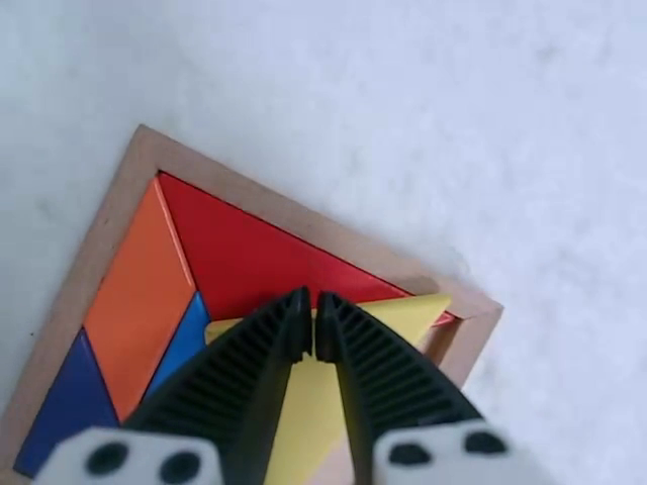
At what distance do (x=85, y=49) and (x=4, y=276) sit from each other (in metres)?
0.073

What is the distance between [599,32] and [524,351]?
0.100 metres

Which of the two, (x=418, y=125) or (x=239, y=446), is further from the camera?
(x=418, y=125)

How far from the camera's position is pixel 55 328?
13.6 cm

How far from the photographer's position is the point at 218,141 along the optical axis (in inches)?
5.43

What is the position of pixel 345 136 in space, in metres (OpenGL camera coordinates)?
(0.003, 0.032, -0.139)

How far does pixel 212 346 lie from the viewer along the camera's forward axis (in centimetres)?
10.2

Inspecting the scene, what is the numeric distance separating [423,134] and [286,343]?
75 millimetres

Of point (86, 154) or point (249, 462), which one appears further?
point (86, 154)

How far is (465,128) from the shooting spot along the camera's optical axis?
0.456ft

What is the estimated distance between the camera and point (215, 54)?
13.6 centimetres

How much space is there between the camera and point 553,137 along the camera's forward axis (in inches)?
5.50

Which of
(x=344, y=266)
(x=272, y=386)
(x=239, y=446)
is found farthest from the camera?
(x=344, y=266)

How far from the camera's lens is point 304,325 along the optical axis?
12.0cm

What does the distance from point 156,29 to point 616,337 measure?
0.171 metres

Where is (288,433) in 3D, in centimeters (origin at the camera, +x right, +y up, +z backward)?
(-1.4, -5.7, -13.7)

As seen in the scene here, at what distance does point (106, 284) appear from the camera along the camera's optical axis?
134 mm
